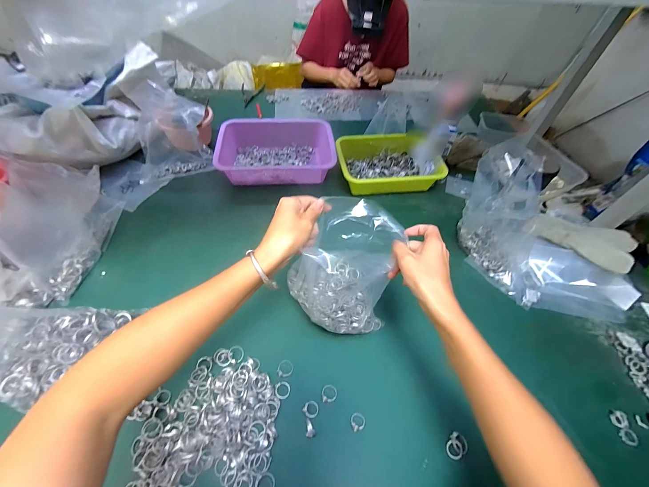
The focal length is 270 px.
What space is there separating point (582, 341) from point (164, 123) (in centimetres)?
106.4

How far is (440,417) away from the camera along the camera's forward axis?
1.367 feet

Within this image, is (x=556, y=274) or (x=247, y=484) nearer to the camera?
(x=247, y=484)

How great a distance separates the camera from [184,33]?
4.755 ft

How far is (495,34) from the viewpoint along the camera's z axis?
180.2 centimetres

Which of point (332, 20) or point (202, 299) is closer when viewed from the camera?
point (202, 299)

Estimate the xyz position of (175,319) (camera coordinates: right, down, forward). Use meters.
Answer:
(-0.146, 0.075, 0.266)

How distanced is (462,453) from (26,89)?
112.2cm

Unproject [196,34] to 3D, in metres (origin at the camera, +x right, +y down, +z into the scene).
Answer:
(-0.702, -1.145, 1.491)

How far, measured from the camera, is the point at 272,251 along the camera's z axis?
12.42 inches

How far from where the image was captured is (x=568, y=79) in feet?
2.274

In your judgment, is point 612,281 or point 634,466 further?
point 612,281

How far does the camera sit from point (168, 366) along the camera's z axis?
26.3 centimetres

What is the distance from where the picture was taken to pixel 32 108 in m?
0.682

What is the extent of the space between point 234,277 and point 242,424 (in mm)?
248

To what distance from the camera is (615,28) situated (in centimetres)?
60.2

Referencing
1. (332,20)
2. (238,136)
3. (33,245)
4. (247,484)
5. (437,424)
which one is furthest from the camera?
(332,20)

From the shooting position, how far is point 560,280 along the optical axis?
548 mm

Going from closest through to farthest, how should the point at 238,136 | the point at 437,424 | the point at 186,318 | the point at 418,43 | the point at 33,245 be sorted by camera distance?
1. the point at 186,318
2. the point at 437,424
3. the point at 33,245
4. the point at 238,136
5. the point at 418,43

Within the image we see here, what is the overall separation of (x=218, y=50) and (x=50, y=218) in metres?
1.559

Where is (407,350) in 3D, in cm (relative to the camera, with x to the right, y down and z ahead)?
(14.4, 18.6, 47.3)

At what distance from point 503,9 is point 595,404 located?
2213 millimetres

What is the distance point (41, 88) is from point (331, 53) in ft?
3.123
